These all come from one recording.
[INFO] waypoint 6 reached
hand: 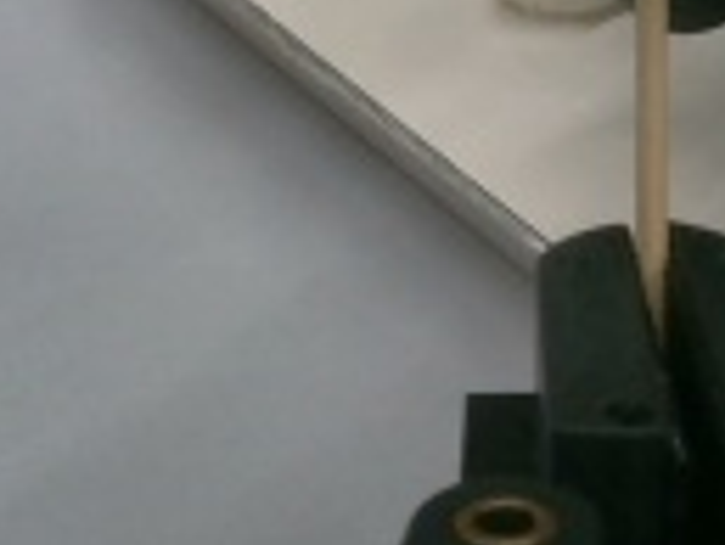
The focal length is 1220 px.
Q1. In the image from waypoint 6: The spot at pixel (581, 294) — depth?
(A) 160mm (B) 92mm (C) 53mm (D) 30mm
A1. B

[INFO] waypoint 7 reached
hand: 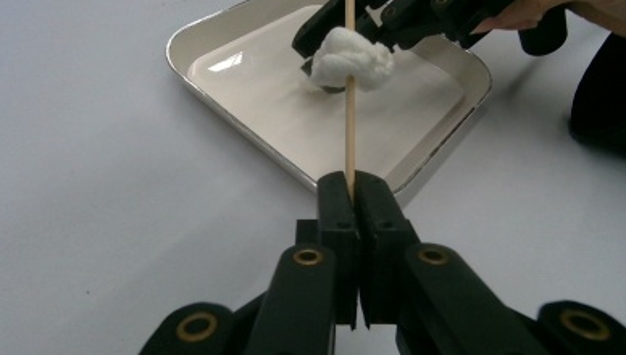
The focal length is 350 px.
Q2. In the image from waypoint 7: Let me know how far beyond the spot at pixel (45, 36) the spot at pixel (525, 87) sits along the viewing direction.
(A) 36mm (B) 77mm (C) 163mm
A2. A

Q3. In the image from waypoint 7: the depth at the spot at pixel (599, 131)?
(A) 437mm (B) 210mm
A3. B

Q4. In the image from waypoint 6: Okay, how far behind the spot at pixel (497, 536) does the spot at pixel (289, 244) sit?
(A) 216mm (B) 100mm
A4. B

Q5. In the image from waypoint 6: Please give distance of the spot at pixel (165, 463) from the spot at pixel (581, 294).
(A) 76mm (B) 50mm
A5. A

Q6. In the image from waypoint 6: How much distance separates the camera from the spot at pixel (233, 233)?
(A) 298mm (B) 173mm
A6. B

